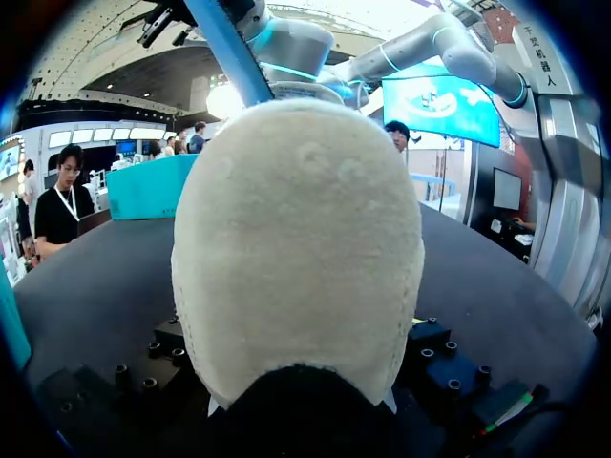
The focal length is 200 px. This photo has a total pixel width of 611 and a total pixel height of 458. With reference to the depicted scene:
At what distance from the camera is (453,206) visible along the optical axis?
5.040 ft

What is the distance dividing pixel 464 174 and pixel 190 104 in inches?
280.23

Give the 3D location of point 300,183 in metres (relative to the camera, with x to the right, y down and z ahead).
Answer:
(-0.001, -0.011, 0.042)

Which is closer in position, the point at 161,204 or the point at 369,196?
the point at 369,196

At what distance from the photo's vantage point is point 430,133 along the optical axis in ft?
4.038

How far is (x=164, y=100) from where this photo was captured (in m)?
4.484

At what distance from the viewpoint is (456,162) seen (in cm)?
215.4

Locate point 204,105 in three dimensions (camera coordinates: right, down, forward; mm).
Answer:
(-3104, -4019, 4847)

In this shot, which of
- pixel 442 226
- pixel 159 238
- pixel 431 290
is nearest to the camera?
pixel 431 290

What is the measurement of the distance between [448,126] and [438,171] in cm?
238.7

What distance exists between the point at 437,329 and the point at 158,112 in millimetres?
7963

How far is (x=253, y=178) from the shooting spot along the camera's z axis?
1.66 inches

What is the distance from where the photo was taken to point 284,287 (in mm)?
43

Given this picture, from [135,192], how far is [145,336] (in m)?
0.428

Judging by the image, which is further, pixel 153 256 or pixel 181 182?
pixel 181 182

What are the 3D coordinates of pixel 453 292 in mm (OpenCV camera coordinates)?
(154, 61, 159)

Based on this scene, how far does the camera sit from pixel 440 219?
0.400 metres

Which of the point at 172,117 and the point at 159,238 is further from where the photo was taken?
the point at 172,117

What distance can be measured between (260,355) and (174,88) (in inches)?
304.89

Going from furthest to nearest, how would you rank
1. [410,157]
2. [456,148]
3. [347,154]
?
1. [410,157]
2. [456,148]
3. [347,154]

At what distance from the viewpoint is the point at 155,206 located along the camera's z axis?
0.375m

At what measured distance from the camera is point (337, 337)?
44 mm

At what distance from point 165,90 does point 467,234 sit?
26.090 ft
